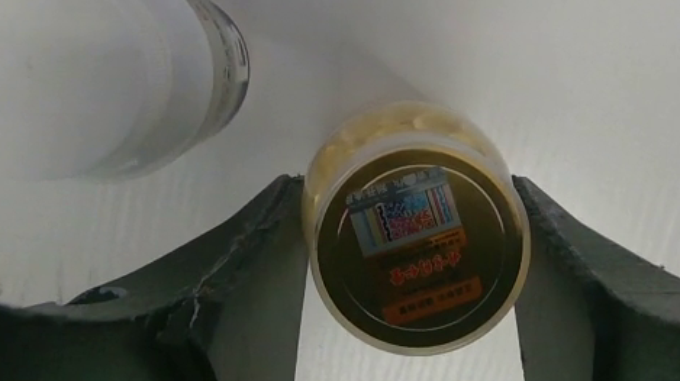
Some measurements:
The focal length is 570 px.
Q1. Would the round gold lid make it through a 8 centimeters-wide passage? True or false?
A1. True

